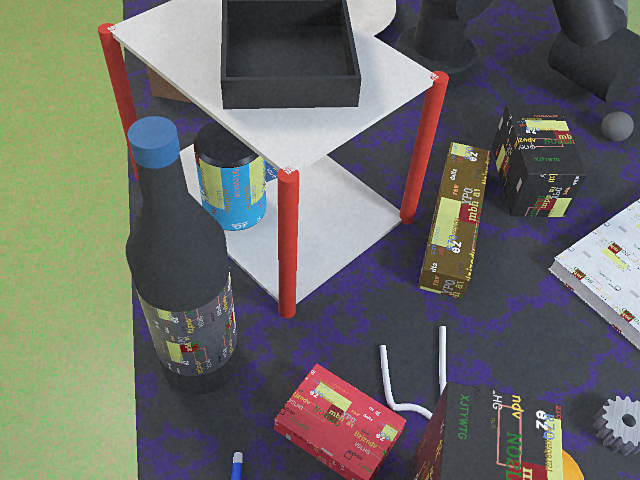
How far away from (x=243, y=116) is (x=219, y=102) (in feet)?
0.093

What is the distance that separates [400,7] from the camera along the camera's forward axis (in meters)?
1.042

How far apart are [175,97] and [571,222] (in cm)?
53.9

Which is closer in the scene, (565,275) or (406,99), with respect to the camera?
(406,99)

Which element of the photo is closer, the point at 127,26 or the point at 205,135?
the point at 127,26

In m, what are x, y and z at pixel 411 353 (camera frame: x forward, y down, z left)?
(0.651, 0.116, -0.093)

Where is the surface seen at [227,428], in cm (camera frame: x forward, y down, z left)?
(59.4, 17.5, 8.6)

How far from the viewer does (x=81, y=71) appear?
2.068 metres

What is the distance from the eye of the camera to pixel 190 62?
596mm

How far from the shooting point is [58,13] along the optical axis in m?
2.260

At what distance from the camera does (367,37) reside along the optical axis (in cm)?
63.4

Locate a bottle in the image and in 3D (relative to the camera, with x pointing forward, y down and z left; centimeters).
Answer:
(180,267), at (46.1, 2.0, 10.1)

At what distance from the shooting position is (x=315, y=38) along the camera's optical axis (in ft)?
2.046

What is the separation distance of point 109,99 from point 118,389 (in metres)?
0.989

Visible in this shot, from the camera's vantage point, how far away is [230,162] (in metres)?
0.646

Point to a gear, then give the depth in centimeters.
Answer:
(619, 425), 58.8 centimeters

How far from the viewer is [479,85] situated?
0.926m

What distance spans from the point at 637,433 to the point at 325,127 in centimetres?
39.7
